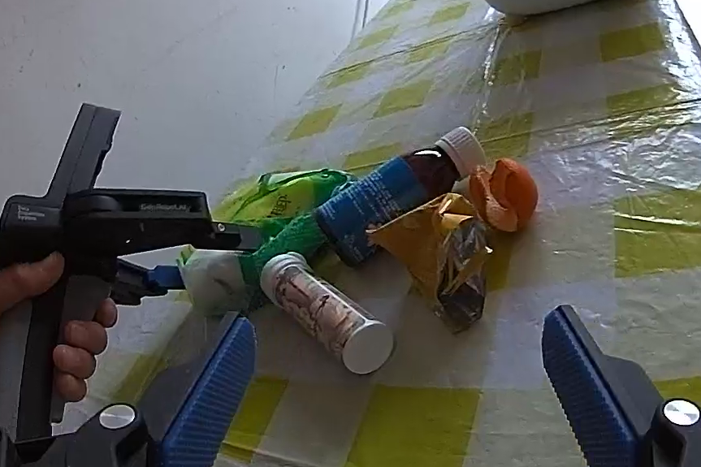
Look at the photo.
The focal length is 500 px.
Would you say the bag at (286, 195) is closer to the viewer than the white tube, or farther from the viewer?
farther
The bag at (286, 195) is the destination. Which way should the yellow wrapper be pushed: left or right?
left
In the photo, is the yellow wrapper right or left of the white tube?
right
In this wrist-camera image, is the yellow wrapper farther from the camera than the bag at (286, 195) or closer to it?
closer
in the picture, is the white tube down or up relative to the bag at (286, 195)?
down
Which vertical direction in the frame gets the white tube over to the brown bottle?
up
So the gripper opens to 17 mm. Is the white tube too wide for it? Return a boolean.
True
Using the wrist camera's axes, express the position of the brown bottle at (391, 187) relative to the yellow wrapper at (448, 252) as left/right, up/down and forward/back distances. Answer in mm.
left by 26, up by 29, forward by 78
